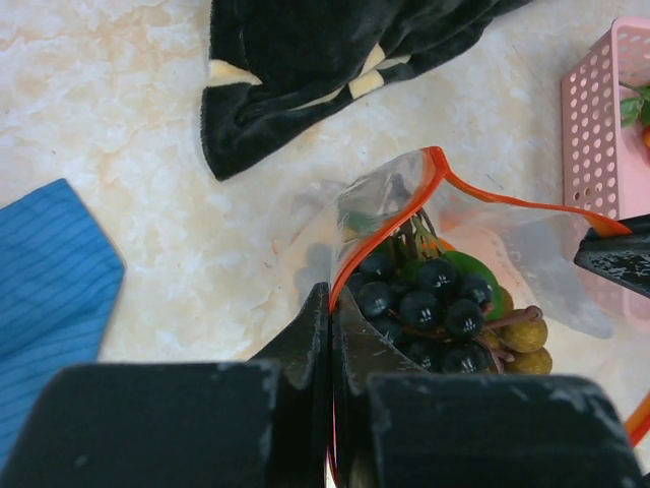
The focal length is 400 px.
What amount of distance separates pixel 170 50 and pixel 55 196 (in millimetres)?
182

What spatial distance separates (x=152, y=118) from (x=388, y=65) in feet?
0.80

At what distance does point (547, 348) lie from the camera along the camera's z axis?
1.316 ft

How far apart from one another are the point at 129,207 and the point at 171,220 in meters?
0.04

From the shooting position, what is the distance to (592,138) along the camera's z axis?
389mm

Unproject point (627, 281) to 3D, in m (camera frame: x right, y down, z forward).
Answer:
(0.110, 0.014, 0.145)

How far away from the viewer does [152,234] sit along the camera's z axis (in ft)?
1.22

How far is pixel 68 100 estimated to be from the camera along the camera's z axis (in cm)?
37.9

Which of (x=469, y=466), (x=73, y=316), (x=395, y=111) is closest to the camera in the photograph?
(x=469, y=466)

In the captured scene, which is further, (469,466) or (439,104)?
(439,104)

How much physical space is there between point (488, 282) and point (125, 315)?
0.31 m

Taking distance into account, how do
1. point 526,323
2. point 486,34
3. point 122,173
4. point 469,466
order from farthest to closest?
point 486,34
point 122,173
point 526,323
point 469,466

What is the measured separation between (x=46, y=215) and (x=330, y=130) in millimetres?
278

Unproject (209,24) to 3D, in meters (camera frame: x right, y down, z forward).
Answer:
(-0.125, -0.228, 0.408)

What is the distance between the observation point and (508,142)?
431 millimetres

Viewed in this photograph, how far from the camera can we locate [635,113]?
0.44 m

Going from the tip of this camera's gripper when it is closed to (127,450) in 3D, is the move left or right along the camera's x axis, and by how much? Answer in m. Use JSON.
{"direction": "left", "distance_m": 0.016}

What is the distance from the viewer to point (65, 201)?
1.180 feet

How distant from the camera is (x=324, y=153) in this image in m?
0.40

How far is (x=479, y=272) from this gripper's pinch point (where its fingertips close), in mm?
84

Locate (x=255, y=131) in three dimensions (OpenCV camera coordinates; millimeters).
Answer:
(-72, -109, 383)

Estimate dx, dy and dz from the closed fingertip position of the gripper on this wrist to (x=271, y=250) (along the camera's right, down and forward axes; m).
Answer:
(-0.057, -0.013, 0.233)

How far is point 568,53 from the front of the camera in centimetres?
45.8

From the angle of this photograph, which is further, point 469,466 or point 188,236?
point 188,236

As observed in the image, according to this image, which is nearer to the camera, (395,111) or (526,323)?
(526,323)

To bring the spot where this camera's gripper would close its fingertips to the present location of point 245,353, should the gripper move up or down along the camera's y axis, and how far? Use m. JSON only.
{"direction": "down", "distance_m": 0.081}

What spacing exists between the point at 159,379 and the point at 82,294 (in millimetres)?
378
